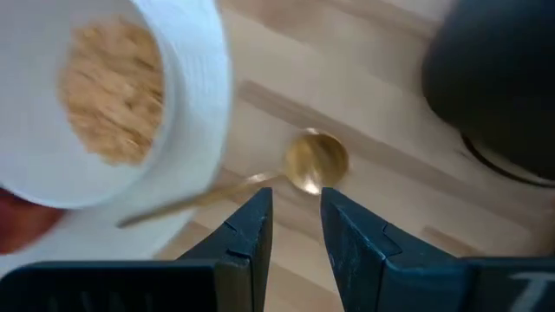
> For avoiding the bowl at pixel (58,176), which lateral direction is correct for the gripper?
right
> What horizontal direction, left or right, takes the bowl at pixel (58,176) to the gold spoon at pixel (315,169) in this picture?
right
